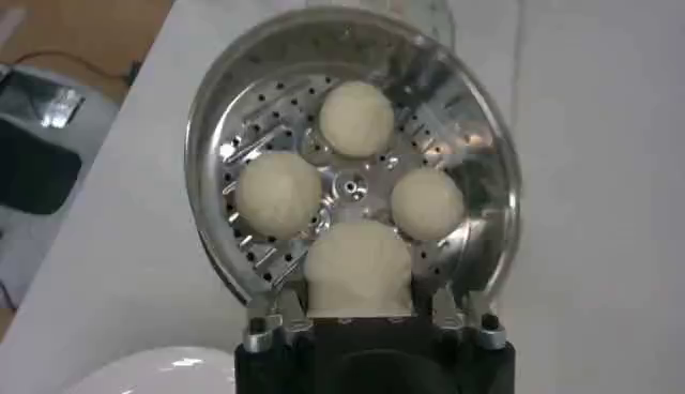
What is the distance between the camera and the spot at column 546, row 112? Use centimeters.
About 60.5 centimeters
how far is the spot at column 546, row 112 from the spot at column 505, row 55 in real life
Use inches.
About 5.8 inches
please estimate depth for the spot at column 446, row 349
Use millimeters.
About 120 millimeters
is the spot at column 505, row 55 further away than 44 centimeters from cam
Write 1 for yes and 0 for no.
1
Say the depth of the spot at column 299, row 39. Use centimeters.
About 32.3 centimeters
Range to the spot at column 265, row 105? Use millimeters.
About 345 millimeters
